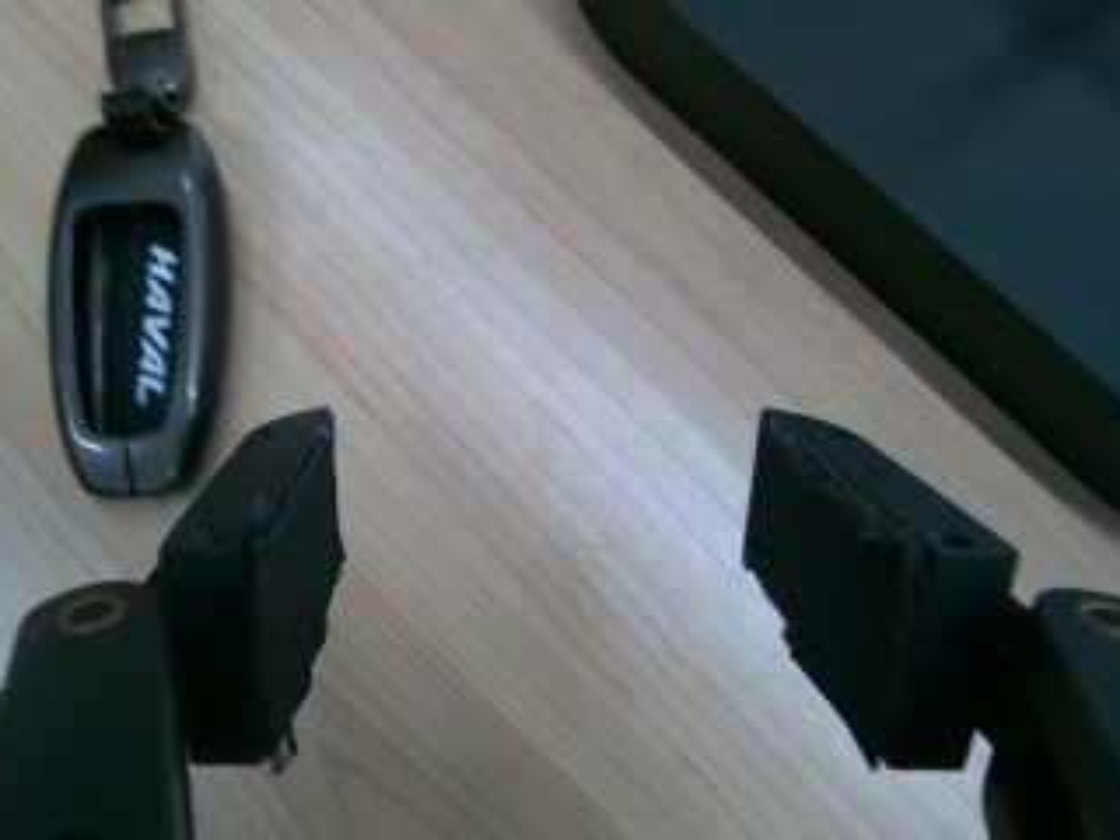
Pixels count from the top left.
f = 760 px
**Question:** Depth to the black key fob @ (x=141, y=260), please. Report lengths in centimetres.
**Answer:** ~17.2 centimetres

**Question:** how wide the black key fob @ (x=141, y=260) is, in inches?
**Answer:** ~1.5 inches

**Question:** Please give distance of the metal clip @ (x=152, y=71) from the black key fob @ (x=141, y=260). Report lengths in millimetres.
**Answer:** ~55 millimetres

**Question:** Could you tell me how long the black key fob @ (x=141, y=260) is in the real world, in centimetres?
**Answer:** ~8.3 centimetres

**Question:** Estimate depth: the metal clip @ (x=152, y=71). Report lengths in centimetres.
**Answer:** ~19.1 centimetres

